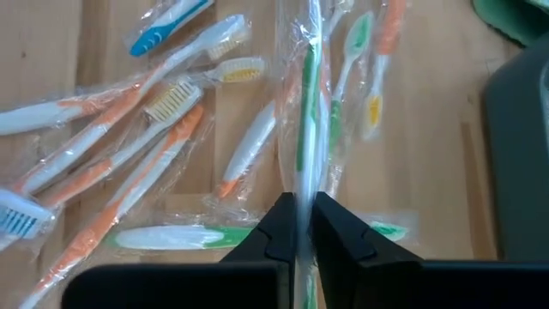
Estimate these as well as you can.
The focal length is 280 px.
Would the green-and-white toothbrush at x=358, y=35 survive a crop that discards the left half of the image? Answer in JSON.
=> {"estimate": "yes"}
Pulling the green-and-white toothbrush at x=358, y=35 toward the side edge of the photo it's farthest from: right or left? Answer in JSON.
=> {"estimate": "left"}
